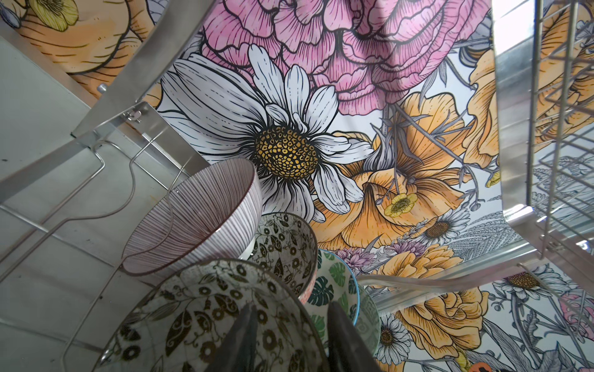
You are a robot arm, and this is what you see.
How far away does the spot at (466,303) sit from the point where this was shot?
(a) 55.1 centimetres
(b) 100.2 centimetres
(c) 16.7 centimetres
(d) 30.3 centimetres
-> a
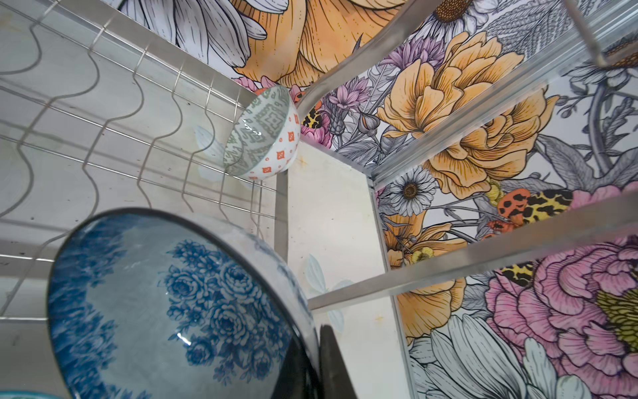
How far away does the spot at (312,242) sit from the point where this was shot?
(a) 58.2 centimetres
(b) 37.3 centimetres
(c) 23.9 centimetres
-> b
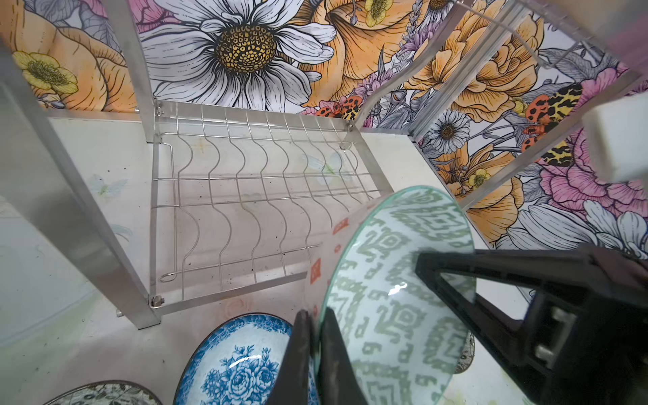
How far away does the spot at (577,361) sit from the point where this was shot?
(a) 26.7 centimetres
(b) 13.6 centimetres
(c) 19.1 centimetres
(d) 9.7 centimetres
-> d
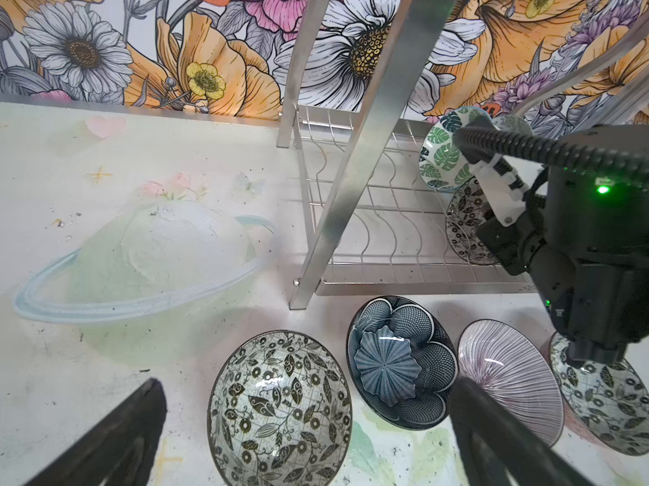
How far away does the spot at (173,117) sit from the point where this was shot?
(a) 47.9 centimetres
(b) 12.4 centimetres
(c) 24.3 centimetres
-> a
